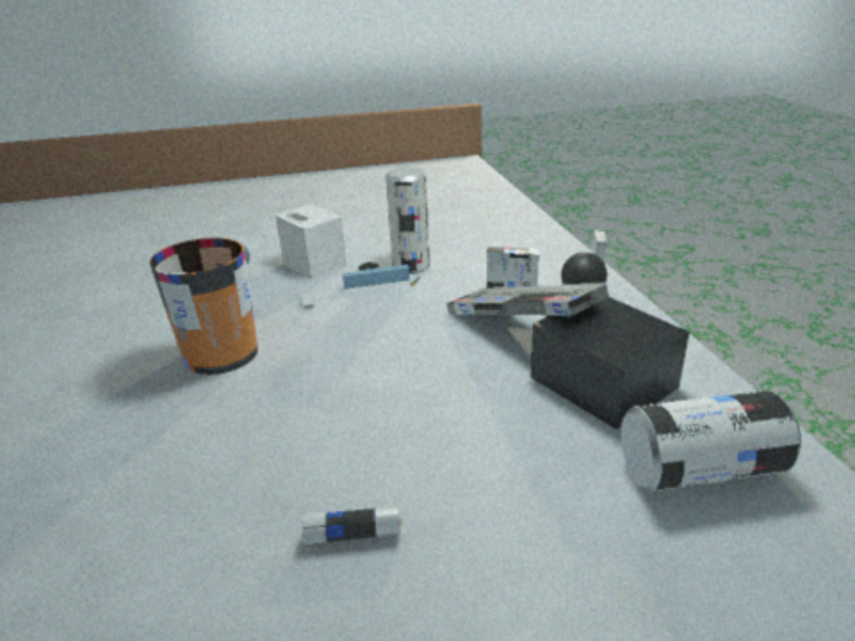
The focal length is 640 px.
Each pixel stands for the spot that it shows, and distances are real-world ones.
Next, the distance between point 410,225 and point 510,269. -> about 14.1 cm
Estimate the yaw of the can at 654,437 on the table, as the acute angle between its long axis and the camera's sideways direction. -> about 8 degrees
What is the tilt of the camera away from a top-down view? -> about 60 degrees
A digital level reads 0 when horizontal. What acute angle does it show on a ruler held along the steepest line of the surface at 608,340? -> about 0 degrees
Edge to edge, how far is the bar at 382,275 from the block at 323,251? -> about 4.7 cm
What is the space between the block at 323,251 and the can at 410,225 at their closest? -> about 6.4 cm
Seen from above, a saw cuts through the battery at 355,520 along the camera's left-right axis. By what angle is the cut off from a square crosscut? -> about 88 degrees
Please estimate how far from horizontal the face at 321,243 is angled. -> about 90 degrees
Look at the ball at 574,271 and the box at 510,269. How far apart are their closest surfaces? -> about 2.7 cm
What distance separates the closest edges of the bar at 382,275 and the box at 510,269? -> about 10.3 cm
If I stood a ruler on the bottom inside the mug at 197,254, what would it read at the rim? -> about 11.5 cm
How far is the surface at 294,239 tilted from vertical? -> about 0 degrees
